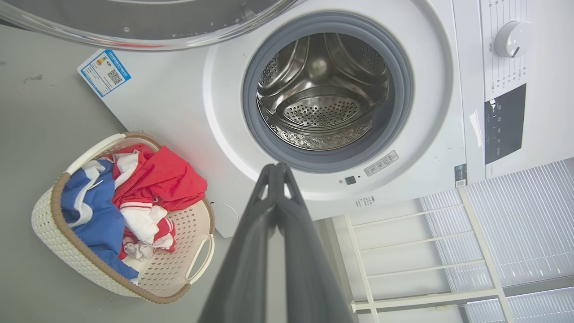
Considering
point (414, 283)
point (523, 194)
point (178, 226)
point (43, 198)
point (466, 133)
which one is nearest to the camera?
point (43, 198)

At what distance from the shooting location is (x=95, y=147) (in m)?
0.333

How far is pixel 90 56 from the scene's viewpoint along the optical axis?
0.447 metres

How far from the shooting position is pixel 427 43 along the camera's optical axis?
1.210ft

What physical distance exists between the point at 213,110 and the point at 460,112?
1.659 feet

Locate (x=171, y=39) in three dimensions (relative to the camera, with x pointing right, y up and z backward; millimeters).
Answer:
(-125, 129, -240)

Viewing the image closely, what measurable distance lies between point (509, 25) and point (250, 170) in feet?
1.883

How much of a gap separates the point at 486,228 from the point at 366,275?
3.080 feet

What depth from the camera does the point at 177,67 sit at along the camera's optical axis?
43.3 centimetres

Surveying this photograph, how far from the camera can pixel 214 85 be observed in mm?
463

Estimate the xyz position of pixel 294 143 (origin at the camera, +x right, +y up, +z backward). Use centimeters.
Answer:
(2.7, 3.2, -56.6)

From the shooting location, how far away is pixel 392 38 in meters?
0.378

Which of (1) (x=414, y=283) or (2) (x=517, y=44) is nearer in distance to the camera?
(2) (x=517, y=44)

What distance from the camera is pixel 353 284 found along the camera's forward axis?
184.4cm

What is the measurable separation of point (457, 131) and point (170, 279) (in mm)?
660

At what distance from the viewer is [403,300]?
1.597 m

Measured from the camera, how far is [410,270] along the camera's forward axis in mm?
1655

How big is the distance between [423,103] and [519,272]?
180.1 centimetres

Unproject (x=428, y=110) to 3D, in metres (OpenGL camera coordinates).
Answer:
(0.286, 0.090, -0.431)

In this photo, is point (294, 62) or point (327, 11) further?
point (294, 62)

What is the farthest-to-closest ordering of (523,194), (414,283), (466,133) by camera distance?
(414,283) → (523,194) → (466,133)

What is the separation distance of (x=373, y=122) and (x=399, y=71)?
12.5 centimetres

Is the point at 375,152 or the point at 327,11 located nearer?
the point at 327,11
